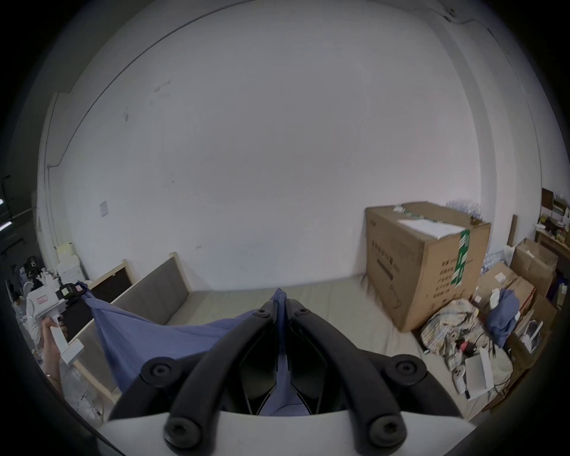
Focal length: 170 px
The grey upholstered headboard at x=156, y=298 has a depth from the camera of 96.6 cm.
